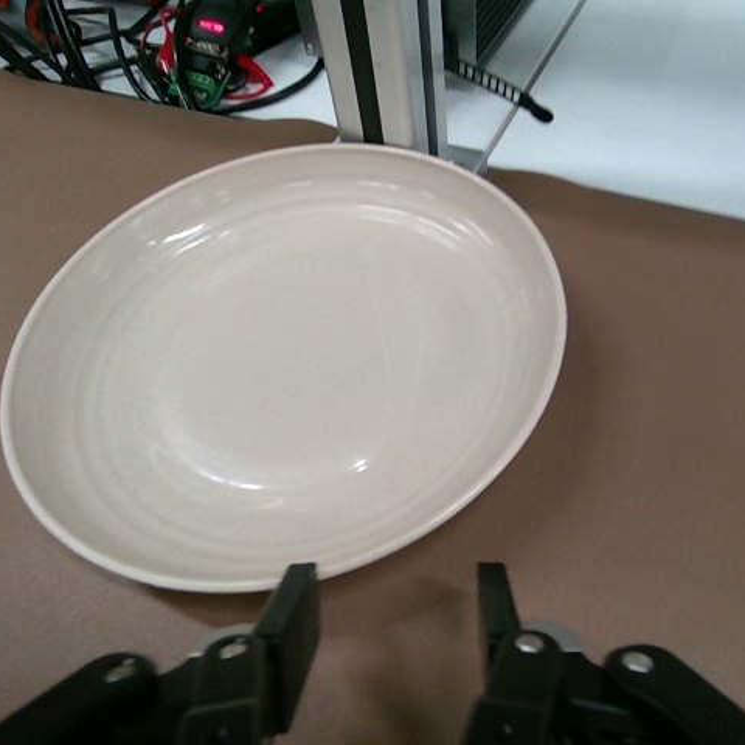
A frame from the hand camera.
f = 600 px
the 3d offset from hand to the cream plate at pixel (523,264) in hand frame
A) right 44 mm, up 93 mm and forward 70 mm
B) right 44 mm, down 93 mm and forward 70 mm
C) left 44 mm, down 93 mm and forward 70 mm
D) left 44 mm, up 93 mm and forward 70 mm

A

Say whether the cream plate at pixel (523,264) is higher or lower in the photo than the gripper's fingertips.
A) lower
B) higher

B

